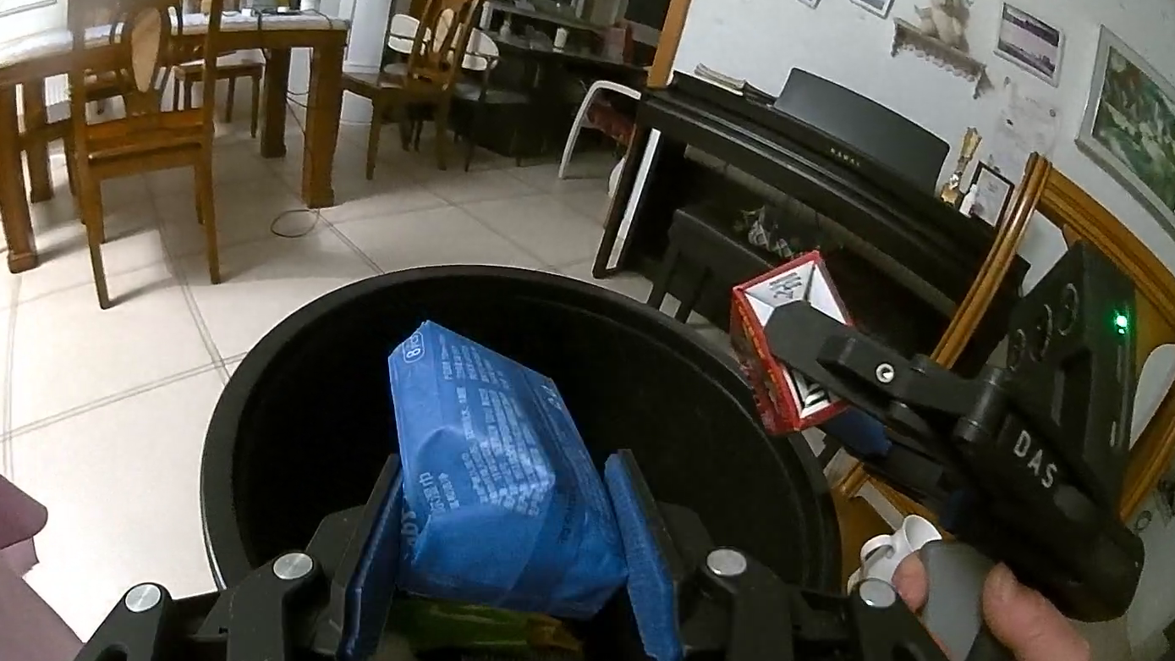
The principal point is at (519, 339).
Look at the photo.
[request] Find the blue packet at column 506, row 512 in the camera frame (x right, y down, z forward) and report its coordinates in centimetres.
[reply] (-0.1, 3.3, 9.6)
